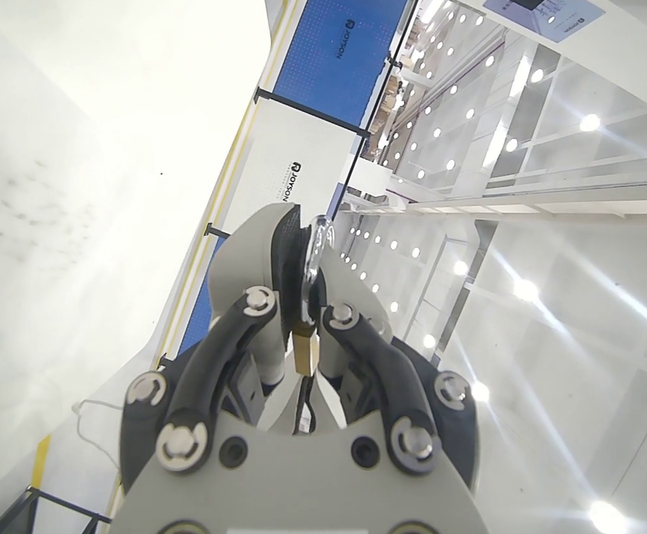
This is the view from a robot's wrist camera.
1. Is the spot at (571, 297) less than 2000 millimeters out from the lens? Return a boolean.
false
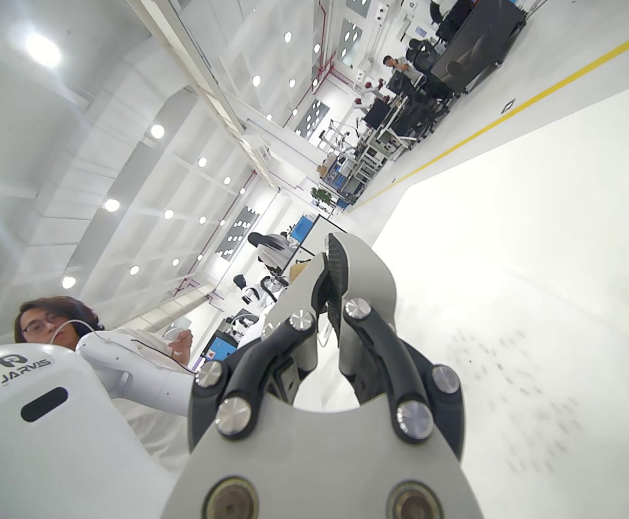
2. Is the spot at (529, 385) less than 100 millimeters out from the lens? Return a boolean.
false
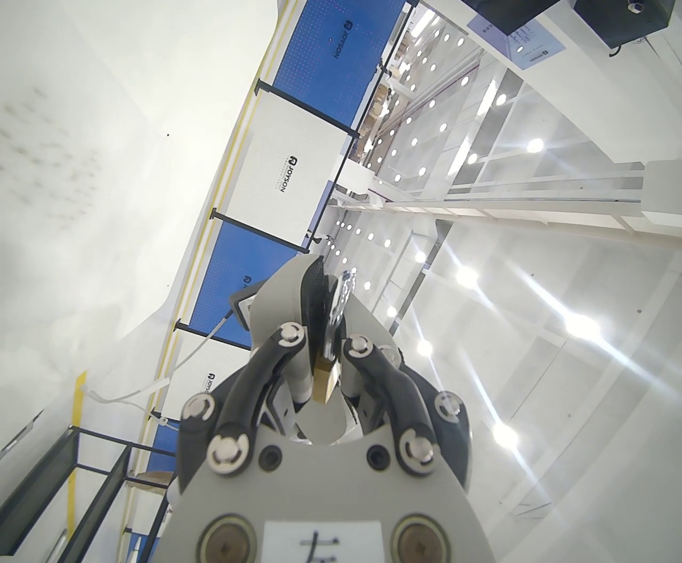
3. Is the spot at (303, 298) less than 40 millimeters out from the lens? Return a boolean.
false
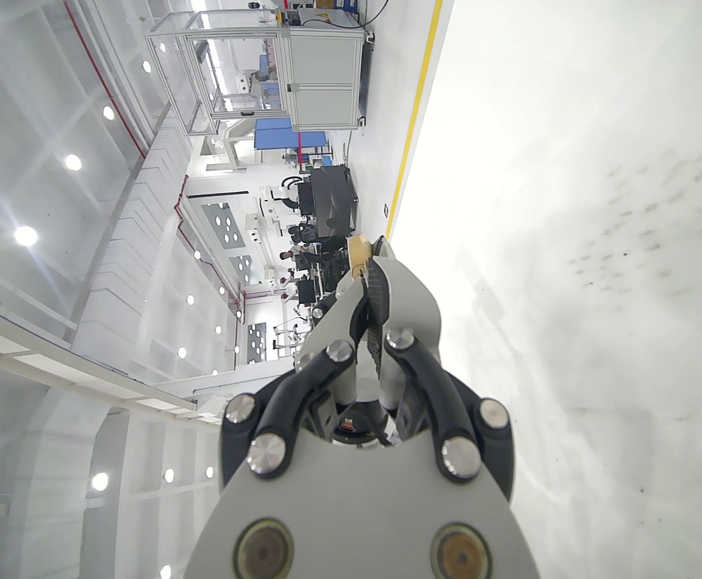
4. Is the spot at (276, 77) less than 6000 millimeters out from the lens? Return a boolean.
true
